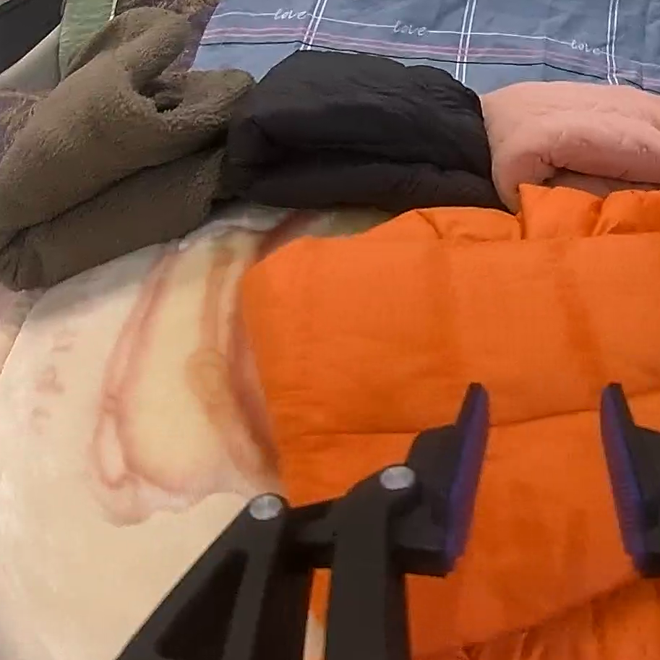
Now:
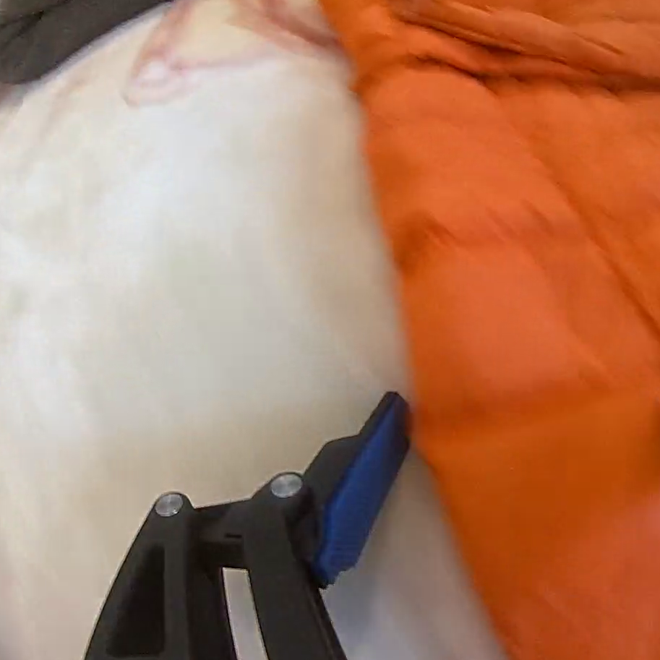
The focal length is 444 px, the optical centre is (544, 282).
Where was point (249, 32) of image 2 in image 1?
[204, 417]
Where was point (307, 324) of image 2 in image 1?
out of view
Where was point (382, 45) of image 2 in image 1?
hidden
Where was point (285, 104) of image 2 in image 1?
hidden
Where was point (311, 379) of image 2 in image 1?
out of view
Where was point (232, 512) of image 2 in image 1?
on the gripper
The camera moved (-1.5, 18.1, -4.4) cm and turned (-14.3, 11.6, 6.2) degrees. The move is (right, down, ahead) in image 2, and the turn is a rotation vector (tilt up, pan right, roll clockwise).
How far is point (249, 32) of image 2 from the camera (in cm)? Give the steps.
In image 1: (204, 417)
Lens distortion: too large to triangulate
Estimated depth ≈ 17.3 cm
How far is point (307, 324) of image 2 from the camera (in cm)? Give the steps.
In image 1: out of view, so can't triangulate
Estimated depth ≈ 11.3 cm
